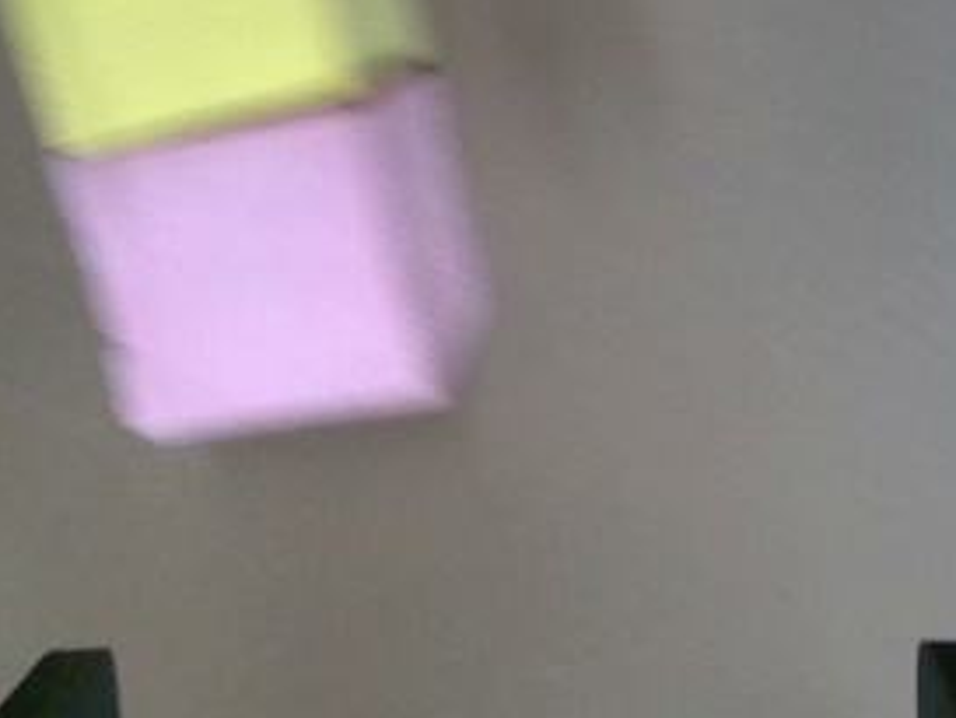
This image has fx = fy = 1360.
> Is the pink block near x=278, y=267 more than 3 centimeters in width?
yes
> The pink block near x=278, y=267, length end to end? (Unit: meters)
It's about 0.088 meters long.
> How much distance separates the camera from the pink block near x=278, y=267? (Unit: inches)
It's roughly 10.3 inches from the lens.
